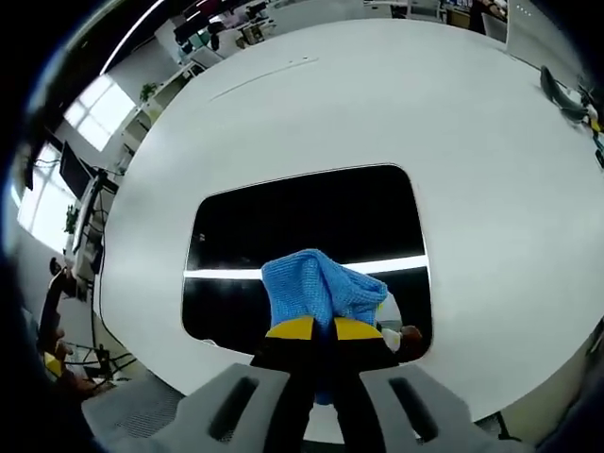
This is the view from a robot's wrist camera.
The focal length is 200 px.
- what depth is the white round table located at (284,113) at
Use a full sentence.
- The estimated depth of the white round table located at (284,113) from the camera is 0.236m.
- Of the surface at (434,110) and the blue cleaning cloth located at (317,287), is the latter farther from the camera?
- no
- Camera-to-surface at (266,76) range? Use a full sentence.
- The depth of the surface at (266,76) is 0.316m.
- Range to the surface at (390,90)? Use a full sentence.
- The estimated depth of the surface at (390,90) from the camera is 0.204m.
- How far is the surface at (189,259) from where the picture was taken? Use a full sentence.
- From the look of it, the surface at (189,259) is 0.188m from the camera.
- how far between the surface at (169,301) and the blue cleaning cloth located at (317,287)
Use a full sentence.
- The straight-line distance between the surface at (169,301) and the blue cleaning cloth located at (317,287) is 0.196m.
